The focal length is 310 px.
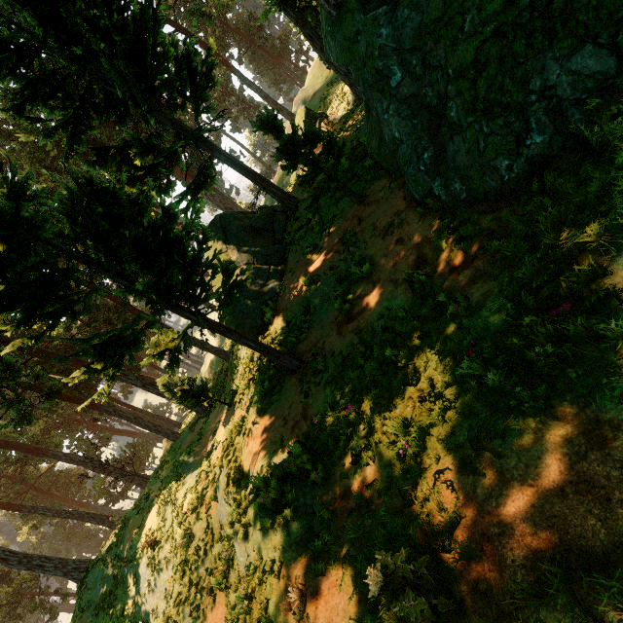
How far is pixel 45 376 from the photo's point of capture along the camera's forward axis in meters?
23.8

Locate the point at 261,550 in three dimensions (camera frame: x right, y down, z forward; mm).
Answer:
(-827, 3941, 5137)

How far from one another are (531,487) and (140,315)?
7.29m

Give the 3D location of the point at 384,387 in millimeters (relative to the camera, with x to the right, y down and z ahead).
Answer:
(1253, 1303, 5312)

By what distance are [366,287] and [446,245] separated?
2318mm

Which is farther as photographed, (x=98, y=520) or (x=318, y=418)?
(x=98, y=520)

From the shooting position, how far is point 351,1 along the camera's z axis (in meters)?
7.03

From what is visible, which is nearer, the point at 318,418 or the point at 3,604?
the point at 318,418

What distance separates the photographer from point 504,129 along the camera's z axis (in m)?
4.47

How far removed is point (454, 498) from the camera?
338 cm

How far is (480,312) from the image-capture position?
4.35 metres

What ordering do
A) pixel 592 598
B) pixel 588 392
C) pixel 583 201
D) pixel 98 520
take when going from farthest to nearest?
pixel 98 520 > pixel 583 201 > pixel 588 392 > pixel 592 598

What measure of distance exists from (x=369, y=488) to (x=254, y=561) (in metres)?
2.53

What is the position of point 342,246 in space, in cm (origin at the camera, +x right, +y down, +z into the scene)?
(90, -190, 916)

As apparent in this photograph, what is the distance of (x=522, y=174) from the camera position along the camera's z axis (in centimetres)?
444

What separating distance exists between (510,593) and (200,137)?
14.0 m

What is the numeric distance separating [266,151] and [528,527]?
288 feet

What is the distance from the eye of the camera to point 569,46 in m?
3.52

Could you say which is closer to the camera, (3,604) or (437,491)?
(437,491)

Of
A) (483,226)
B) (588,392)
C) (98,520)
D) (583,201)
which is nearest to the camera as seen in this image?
(588,392)

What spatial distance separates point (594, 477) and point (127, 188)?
301 inches

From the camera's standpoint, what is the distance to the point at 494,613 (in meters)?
2.57

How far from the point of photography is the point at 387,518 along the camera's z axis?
13.0ft
